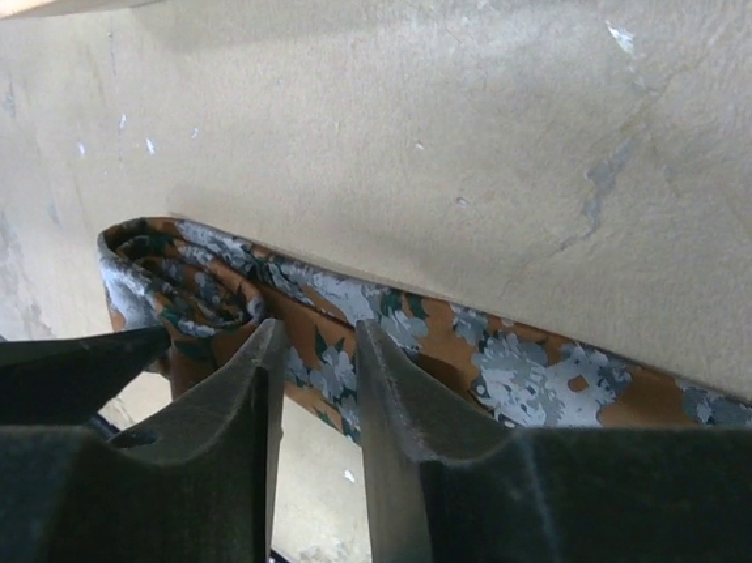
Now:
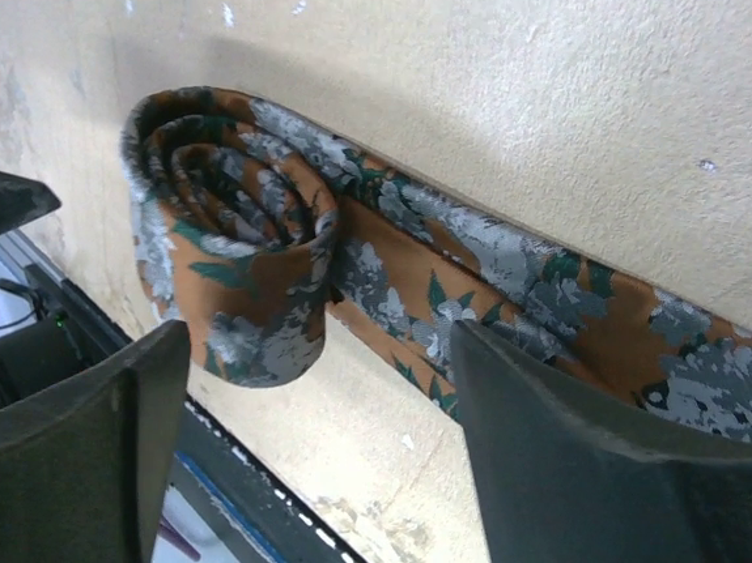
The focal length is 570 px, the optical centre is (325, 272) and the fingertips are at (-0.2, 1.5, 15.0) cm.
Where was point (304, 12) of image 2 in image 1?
[198, 136]
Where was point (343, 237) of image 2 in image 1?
[266, 314]
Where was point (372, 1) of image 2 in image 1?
[238, 122]
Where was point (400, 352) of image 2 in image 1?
[314, 401]
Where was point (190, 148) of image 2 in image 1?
[143, 260]
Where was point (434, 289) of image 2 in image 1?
[319, 341]
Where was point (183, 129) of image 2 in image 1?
[136, 247]
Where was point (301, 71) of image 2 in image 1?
[205, 180]
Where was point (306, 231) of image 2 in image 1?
[244, 313]
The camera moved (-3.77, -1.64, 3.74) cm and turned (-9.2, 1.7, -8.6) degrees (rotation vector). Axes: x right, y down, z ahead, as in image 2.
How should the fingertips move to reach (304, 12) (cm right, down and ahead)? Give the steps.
Match in image 1: (198, 136)
Lens distortion: small
With the camera's turn undone = (198, 136) rotated by (9.2, -1.7, 8.6) degrees = (203, 13)
Parallax in x = 203 - 304 = -101 px
Pixels from centre = 203 - 325 = -122 px
Depth = (focal length × move right - pixels from centre × move ahead) / parallax = (570 × (-3.77) - (-122) × 3.74) / (-101) = (-2148.9 - (-456.28)) / (-101) = -1692.62 / (-101) = 16.8 cm
Right of the camera = (x - centre x) × depth / focal length = (304 - 325) × 16.8 / 570 = -0.6 cm
Down from the camera = (y - centre y) × depth / focal length = (12 - 272) × 16.8 / 570 = -7.7 cm
From the fingertips = (right, down, depth) - fingertips = (-0.6, -7.7, 16.8) - (-0.2, 1.5, 15.0) = (-0.4, -9.2, 1.8) cm
If I closed now, would that point be between the fingertips? no
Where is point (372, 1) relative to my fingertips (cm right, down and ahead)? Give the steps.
Match in image 1: (238, 122)
Lens distortion: small
With the camera's turn undone = (238, 122) rotated by (9.2, -1.7, 8.6) degrees = (247, 5)
Parallax in x = 247 - 372 = -125 px
Pixels from centre = 247 - 325 = -78 px
Depth = (focal length × move right - pixels from centre × move ahead) / parallax = (570 × (-3.77) - (-78) × 3.74) / (-125) = (-2148.9 - (-291.72)) / (-125) = -1857.18 / (-125) = 14.9 cm
Right of the camera = (x - centre x) × depth / focal length = (372 - 325) × 14.9 / 570 = 1.2 cm
Down from the camera = (y - centre y) × depth / focal length = (1 - 272) × 14.9 / 570 = -7.1 cm
From the fingertips = (right, down, depth) - fingertips = (1.2, -7.1, 14.9) - (-0.2, 1.5, 15.0) = (1.4, -8.6, -0.1) cm
If I closed now, would that point be between the fingertips? no
